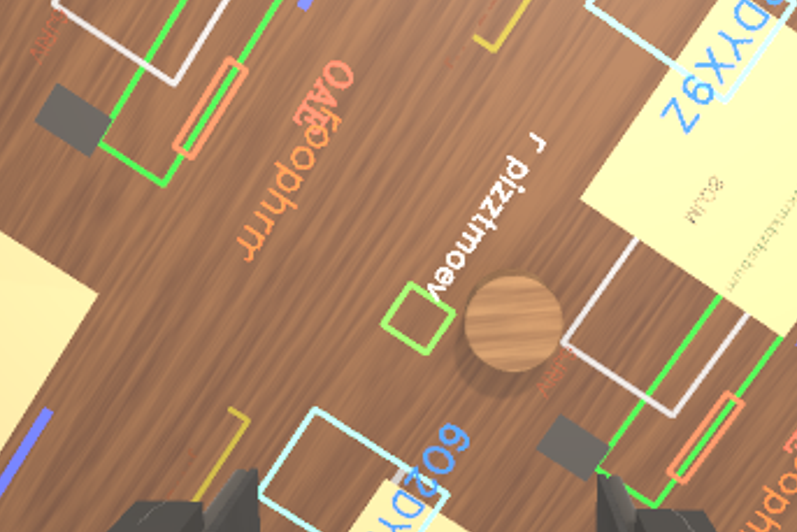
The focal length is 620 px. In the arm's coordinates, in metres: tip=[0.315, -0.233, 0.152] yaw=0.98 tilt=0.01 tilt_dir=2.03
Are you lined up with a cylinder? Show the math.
Cylinder: pixel (512, 321)
Going straight down, the gripper lands at: (453, 295)
Gap right in the picture: about 0.036 m
Gap up in the picture: about -0.009 m
Picture right, in the arm's axes = (cos(yaw), sin(yaw)) = (cos(0.98), sin(0.98)) = (0.557, 0.830)
Picture up, in the arm's axes = (-sin(yaw), cos(yaw)) = (-0.830, 0.557)
Move = gap right * picture right + gap up * picture up = 0.036 * (0.557, 0.830) + (-0.009) * (-0.830, 0.557) = (0.028, 0.025) m
New position = tip + move = (0.315, -0.233) + (0.028, 0.025) = (0.343, -0.208) m
Distance to move = sqrt(0.028^2 + 0.025^2) = 0.038 m
Lined up (within 0.02 m)? 0.038 >= 0.02, so no
